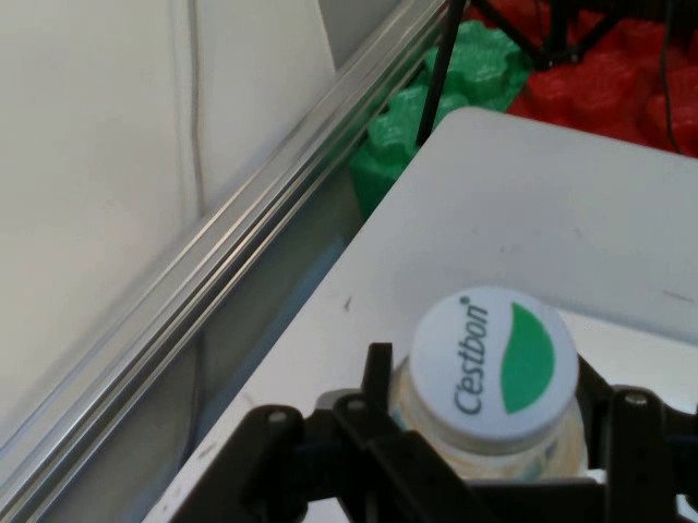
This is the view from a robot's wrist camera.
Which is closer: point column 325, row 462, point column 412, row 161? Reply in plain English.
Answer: Point column 325, row 462, it seems.
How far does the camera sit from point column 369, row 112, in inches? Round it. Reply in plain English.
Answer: Roughly 34 inches.
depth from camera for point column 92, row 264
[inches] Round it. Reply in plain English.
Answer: That's 27 inches.
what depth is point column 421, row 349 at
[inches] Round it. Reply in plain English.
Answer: I'd estimate 6 inches.
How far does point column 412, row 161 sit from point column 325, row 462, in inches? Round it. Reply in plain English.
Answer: Straight line: 25 inches.
